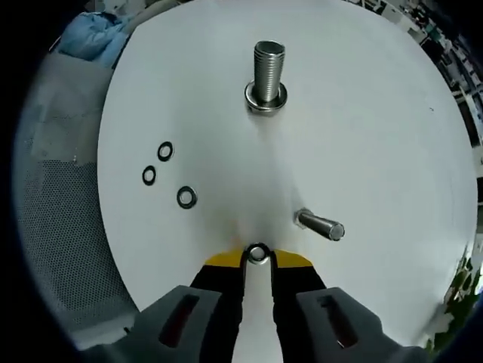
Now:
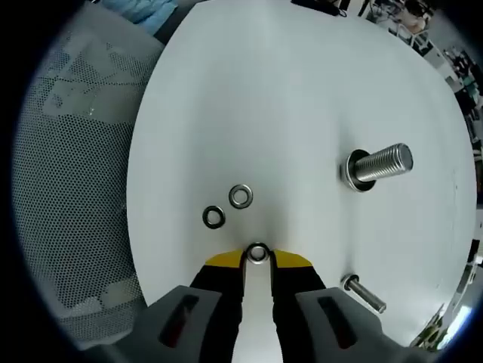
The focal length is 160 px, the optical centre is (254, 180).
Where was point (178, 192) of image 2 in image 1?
[126, 166]
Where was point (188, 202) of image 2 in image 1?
[132, 170]
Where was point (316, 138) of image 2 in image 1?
[222, 86]
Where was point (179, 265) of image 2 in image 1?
[134, 230]
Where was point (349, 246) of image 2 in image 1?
[285, 173]
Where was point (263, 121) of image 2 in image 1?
[177, 92]
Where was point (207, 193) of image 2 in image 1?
[144, 157]
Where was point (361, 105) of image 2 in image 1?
hidden
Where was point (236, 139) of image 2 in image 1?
[160, 112]
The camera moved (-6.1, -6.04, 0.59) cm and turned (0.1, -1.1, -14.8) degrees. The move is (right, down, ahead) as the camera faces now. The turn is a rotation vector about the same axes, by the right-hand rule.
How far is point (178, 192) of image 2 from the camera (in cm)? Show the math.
Same point in image 1: (126, 166)
Lens distortion: too large to triangulate
Depth by eye ≈ 12.8 cm
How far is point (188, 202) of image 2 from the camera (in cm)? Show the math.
Same point in image 1: (132, 170)
Lens distortion: too large to triangulate
Depth by eye ≈ 12.7 cm
